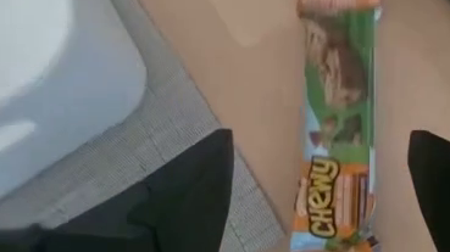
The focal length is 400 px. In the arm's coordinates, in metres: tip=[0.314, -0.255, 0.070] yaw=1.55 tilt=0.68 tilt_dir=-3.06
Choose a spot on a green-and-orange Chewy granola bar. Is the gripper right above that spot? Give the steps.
Green-and-orange Chewy granola bar: pixel (338, 158)
Where the gripper would land: (319, 184)
Offset right in the image ~ 0.009 m
Offset up in the image ~ 0.012 m
Image right, in the arm's axes = (cos(yaw), sin(yaw)) = (cos(1.55), sin(1.55)) = (0.021, 1.000)
Image up, in the arm's axes = (-sin(yaw), cos(yaw)) = (-1.000, 0.021)
Move = offset right * image right + offset up * image up = 0.009 * (0.021, 1.000) + 0.012 * (-1.000, 0.021) = (-0.012, 0.009) m
New position = tip + move = (0.314, -0.255) + (-0.012, 0.009) = (0.302, -0.246) m
Length of the move = sqrt((-0.012)**2 + 0.009**2) = 0.015 m
Lined up (within 0.02 m)? 0.015 < 0.02, so yes
